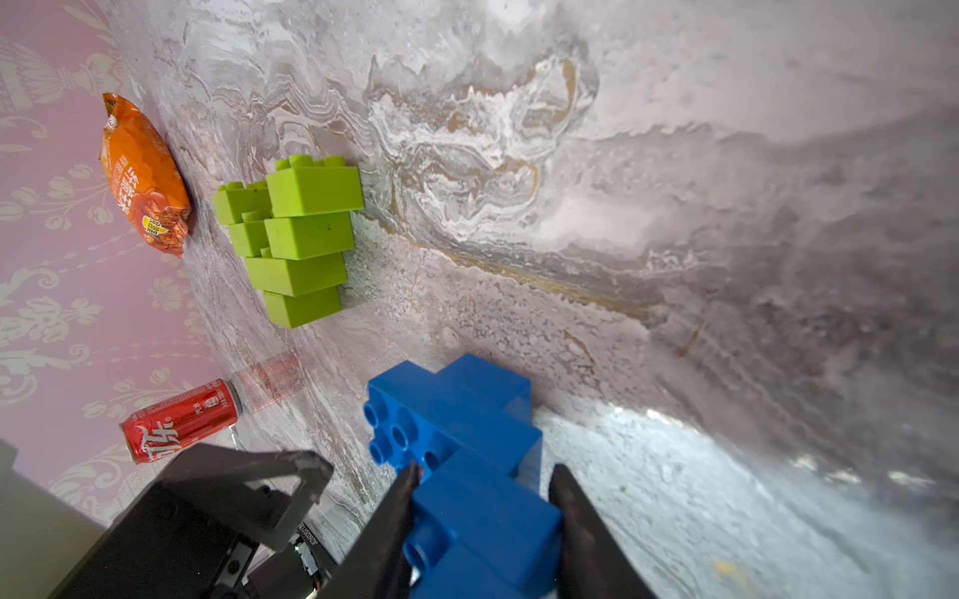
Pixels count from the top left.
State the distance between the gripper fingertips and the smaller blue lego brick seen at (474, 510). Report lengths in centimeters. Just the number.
2.0
